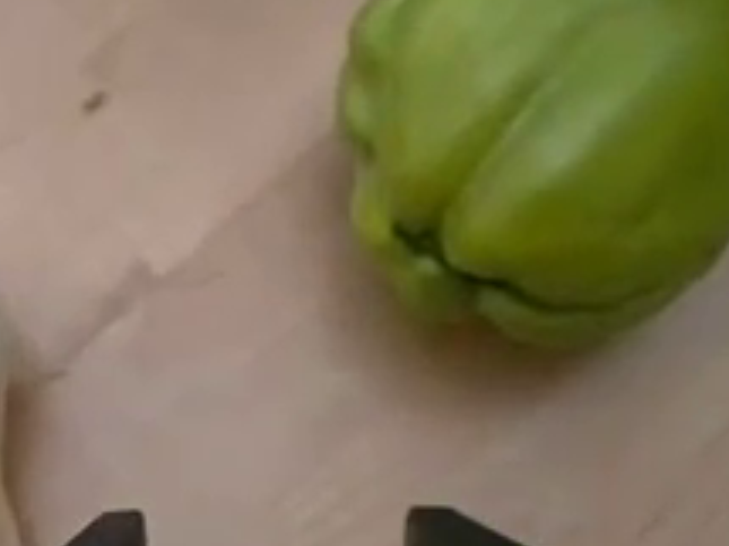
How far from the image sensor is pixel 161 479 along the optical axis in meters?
0.200

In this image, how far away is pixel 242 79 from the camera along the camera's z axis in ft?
0.753

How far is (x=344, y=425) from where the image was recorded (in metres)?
0.208

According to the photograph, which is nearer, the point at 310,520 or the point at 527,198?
the point at 527,198

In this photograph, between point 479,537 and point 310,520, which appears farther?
point 310,520

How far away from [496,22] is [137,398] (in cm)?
9.2

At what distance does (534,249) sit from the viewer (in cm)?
17.2

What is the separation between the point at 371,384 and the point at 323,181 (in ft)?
0.139

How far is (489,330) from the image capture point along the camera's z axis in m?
0.218

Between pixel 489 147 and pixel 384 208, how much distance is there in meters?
0.020

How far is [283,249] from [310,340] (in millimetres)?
19

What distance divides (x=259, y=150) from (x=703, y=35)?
0.277 feet

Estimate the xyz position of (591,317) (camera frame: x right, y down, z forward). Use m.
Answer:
(0.035, 0.007, 0.186)

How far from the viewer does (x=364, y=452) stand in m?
0.207

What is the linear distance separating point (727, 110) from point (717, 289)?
56mm

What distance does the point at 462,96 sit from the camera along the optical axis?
0.172 m

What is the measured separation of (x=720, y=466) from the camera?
0.706 feet

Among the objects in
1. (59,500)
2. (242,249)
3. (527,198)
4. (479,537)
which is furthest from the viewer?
(242,249)

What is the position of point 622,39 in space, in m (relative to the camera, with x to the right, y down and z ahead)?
(0.037, -0.034, 0.176)

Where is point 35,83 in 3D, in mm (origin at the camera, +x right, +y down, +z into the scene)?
(-68, -39, 223)

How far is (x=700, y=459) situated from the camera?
21.5 centimetres

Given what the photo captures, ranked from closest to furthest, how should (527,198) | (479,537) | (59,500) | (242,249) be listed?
1. (479,537)
2. (527,198)
3. (59,500)
4. (242,249)
